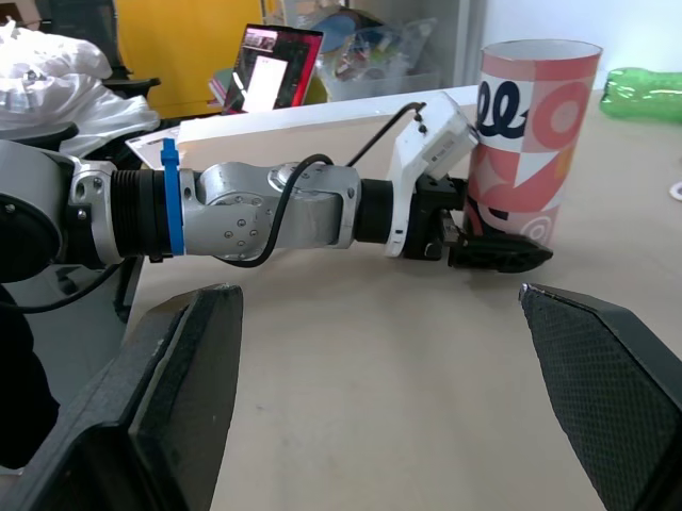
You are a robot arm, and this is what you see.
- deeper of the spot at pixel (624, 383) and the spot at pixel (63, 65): the spot at pixel (63, 65)
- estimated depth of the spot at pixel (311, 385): 23.1 centimetres
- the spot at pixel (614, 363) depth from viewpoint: 6.9 centimetres
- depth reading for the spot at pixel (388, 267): 31.5 centimetres
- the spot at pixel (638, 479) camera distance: 6.3 centimetres
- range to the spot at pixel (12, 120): 108.7 centimetres
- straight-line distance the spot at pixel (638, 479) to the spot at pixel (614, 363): 1.7 centimetres
